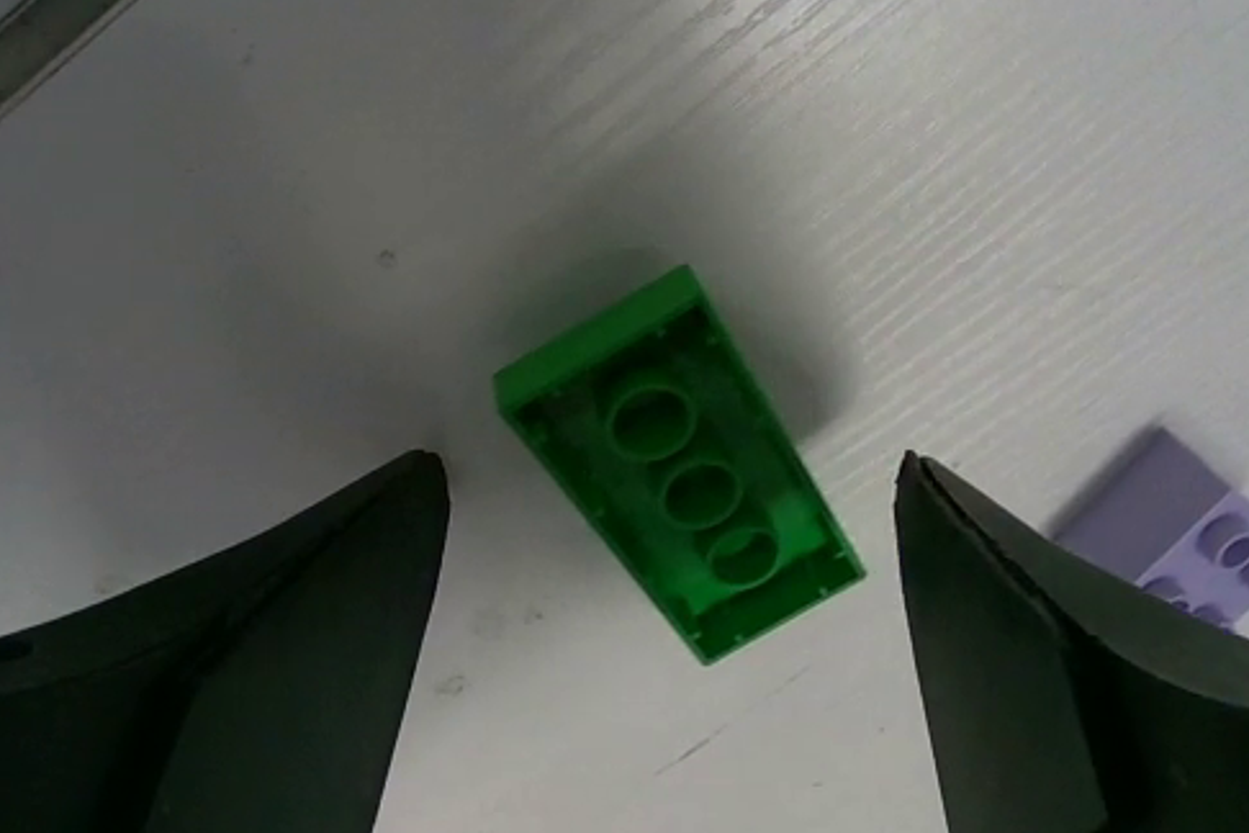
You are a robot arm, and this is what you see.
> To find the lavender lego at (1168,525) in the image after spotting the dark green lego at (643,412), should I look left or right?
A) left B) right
B)
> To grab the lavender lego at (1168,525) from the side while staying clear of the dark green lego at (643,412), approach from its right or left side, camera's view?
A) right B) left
A)
